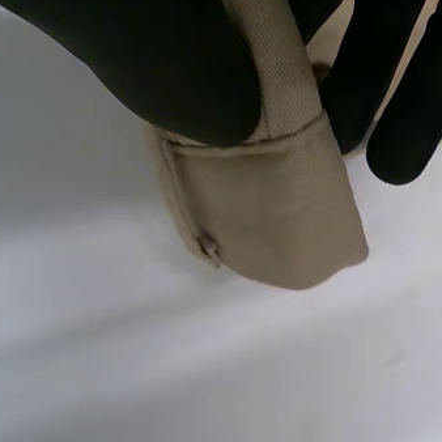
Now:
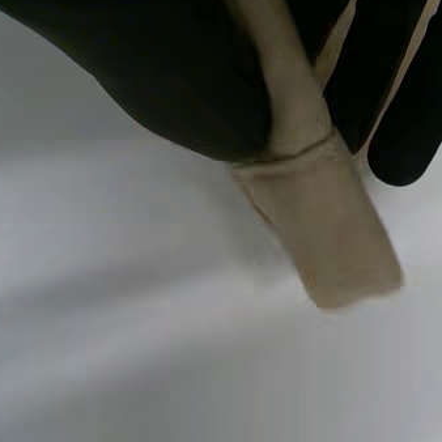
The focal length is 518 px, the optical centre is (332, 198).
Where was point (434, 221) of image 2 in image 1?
[281, 316]
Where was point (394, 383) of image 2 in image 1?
out of view
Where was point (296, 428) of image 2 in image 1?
out of view
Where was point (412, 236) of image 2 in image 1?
[258, 332]
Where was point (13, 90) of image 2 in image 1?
out of view
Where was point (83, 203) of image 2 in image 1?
out of view
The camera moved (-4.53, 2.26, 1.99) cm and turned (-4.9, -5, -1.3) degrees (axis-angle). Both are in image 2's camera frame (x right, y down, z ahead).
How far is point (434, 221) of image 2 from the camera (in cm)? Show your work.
Match in image 1: (281, 316)
Lens distortion: small
Corrected for the turn = (281, 316) rotated by (4.9, 5, 1.3) degrees = (325, 269)
Shift in x = 325 - 434 = -109 px
Pixels from centre = 325 - 332 = -7 px
Depth = (focal length * move right - pixels from centre * move ahead) / shift = (518 * (-4.53) - (-7) * 1.99) / (-109) = (-2346.54 - (-13.93)) / (-109) = -2332.61 / (-109) = 21.4 cm
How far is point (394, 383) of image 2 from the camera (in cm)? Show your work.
Match in image 1: out of view, so can't triangulate
Depth ≈ 20.8 cm
